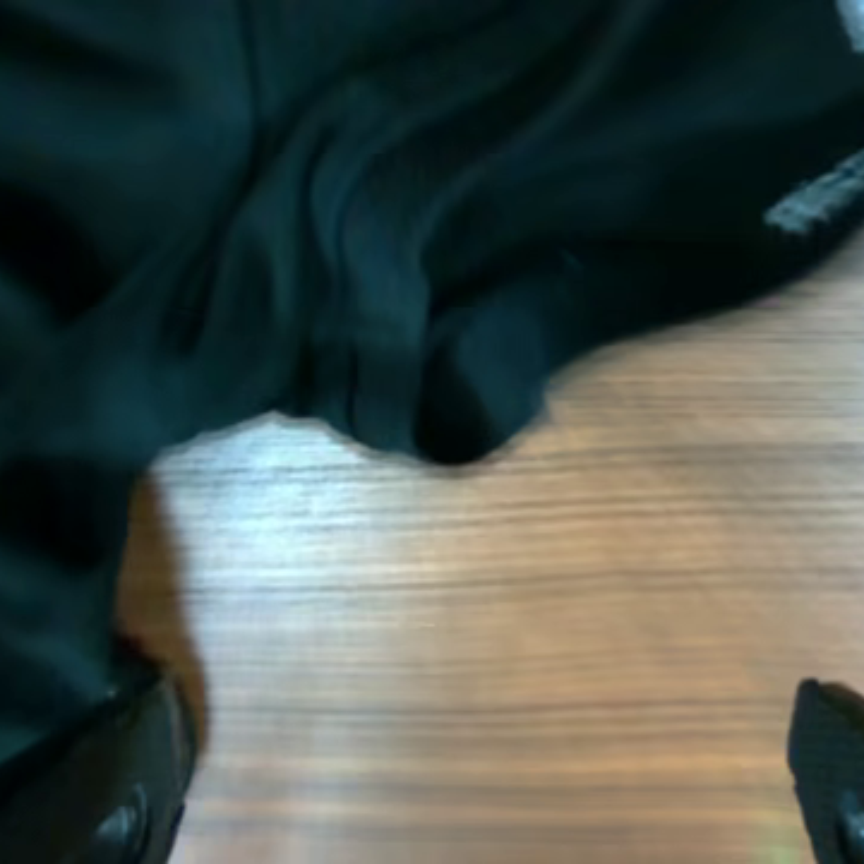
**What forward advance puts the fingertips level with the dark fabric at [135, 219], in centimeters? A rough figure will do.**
8 cm

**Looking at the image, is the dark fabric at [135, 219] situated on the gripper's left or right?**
left

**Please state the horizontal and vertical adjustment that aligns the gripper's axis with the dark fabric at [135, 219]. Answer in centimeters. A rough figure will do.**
left 7 cm / up 5 cm

